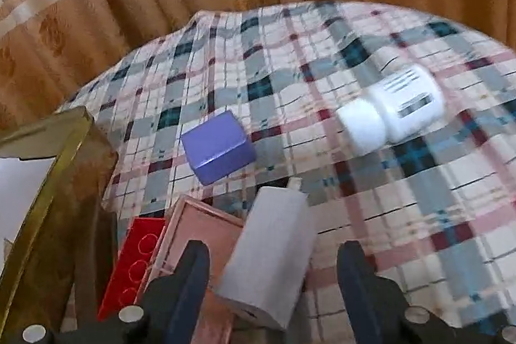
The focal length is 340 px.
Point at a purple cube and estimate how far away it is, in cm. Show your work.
Position in the image: (219, 148)
Edge pixels: (188, 162), (245, 132)
Apparent size = sqrt((245 - 188)**2 + (162 - 132)**2) = 64 px
True size ~ 3.9 cm
Distance = focal length * true size / apparent size = 340 * 3.9 / 64 = 20.7 cm
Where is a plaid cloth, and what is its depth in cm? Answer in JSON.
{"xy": [507, 213], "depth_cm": 12.9}
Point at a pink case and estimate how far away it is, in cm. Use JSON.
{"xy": [191, 220], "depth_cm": 15.0}
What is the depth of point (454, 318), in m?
0.11
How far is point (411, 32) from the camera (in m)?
0.24
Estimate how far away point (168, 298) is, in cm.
8.2
